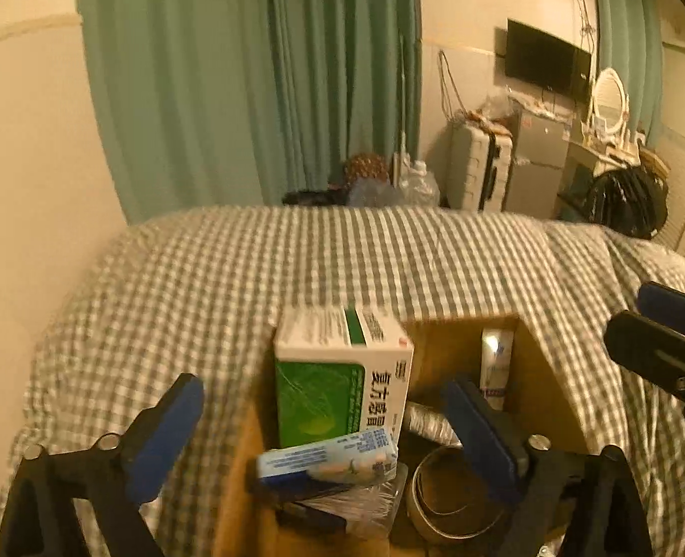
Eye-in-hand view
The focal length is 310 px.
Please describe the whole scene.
An open cardboard box holding several small items sits on a bed with a checkered cover, with gripper fingers on either side of the view. Behind the bed are green curtains, a suitcase, a small fridge and an oval mirror. A dark flat screen is mounted on the wall at the upper right.
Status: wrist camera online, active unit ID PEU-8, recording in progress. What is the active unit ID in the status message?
PEU-8
Does the white tube at (496, 365) lie beyond 10 cm of the camera?
Yes.
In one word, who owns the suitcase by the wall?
Unknown
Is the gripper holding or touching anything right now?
No, its fingers are open and it doesn't appear to be holding anything.
